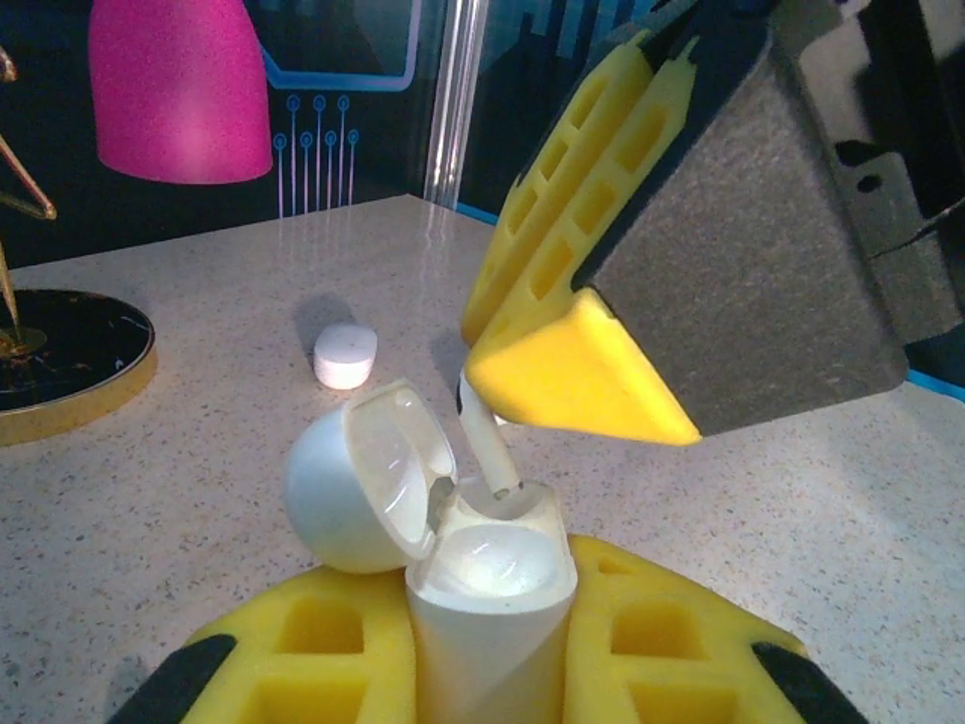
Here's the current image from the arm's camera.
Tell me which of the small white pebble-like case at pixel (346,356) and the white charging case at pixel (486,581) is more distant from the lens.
small white pebble-like case
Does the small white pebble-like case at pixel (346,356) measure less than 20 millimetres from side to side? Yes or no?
no
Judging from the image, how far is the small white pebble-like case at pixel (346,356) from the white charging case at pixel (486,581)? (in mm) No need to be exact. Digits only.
343
